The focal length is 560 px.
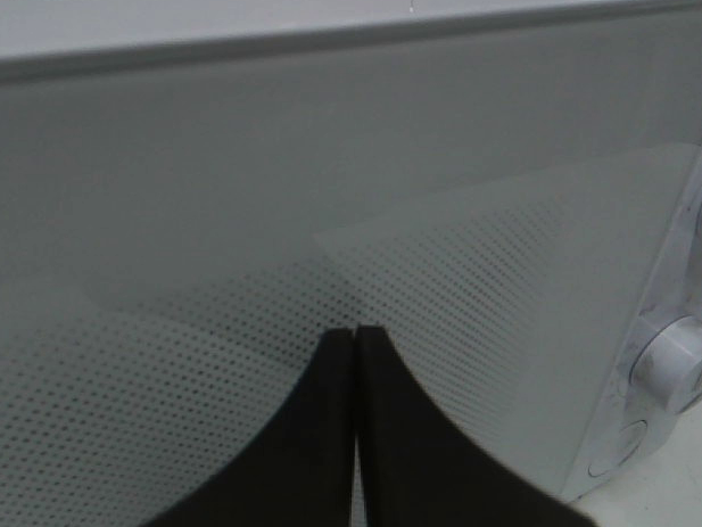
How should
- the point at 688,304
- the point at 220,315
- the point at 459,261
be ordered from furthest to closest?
the point at 688,304 > the point at 459,261 > the point at 220,315

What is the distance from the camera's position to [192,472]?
0.128 m

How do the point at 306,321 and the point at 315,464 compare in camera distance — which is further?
the point at 306,321

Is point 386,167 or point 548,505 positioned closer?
point 548,505

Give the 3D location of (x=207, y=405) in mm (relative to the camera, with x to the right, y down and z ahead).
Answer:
(-30, 30, 121)

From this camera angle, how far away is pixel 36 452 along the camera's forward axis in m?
0.106

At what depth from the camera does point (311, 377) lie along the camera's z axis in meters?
0.096

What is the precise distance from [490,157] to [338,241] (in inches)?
1.64

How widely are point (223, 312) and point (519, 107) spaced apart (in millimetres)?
78

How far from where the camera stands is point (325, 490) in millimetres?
66

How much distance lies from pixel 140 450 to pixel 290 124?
0.073m

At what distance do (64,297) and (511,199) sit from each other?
0.101 metres

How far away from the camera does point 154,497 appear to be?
0.412ft

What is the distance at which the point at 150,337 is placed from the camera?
106 millimetres

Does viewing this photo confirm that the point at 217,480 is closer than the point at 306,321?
Yes

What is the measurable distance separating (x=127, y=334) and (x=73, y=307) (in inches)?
0.43

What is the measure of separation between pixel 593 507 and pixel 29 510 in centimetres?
30.2

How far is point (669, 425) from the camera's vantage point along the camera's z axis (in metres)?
0.328

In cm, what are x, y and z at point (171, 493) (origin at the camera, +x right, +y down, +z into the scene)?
(-4.0, 5.1, 12.7)

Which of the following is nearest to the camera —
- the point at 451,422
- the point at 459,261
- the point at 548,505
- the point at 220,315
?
the point at 548,505

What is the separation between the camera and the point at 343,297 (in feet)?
0.412

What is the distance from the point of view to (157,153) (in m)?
0.090

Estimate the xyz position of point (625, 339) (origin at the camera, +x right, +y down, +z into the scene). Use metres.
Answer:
(0.108, 0.030, 0.224)
